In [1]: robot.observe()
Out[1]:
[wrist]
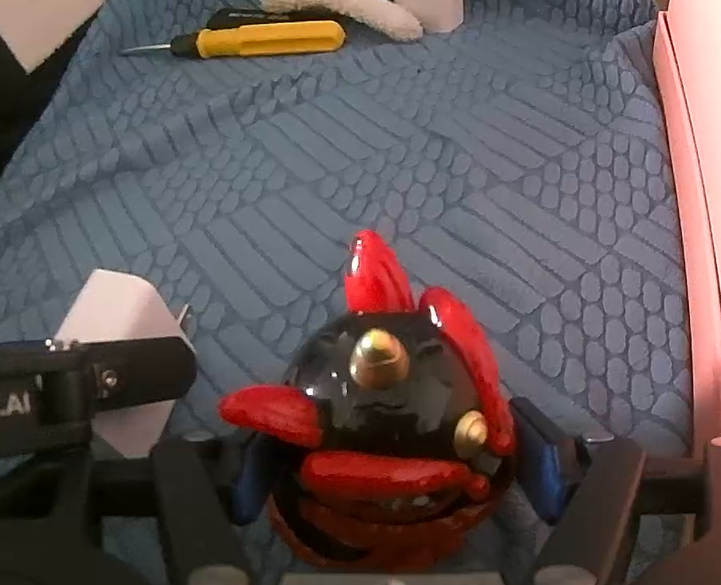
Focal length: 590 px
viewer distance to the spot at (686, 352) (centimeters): 21.8
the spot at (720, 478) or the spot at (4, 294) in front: spot at (720, 478)
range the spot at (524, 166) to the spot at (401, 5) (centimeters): 12.4
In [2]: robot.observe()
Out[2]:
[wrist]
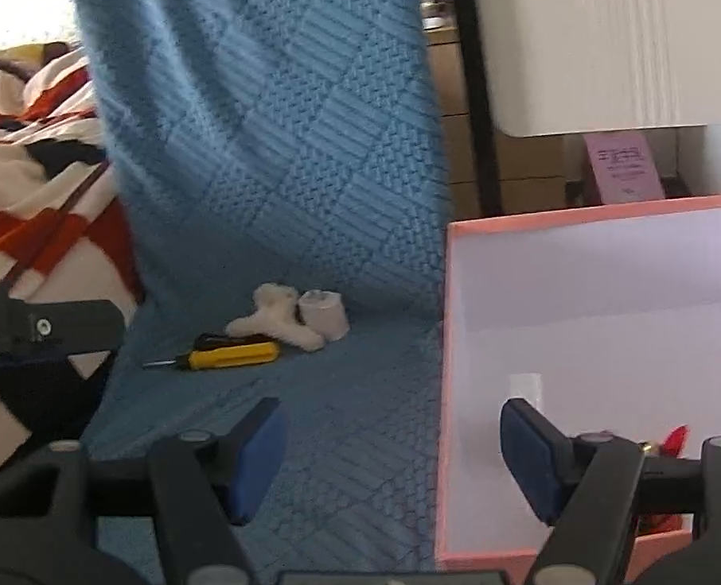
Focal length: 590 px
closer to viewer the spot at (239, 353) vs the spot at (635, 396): spot at (635, 396)
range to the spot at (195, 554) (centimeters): 6.3
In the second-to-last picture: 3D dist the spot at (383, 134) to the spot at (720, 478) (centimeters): 27.6
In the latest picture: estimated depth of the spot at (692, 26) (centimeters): 37.6
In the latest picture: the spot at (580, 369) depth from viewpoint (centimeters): 49.4
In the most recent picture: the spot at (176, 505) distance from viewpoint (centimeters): 7.3
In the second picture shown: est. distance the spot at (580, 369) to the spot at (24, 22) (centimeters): 183.3
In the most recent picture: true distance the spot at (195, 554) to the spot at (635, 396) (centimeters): 47.7
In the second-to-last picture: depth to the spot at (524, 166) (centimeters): 29.2
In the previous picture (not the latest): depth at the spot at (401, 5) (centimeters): 31.9
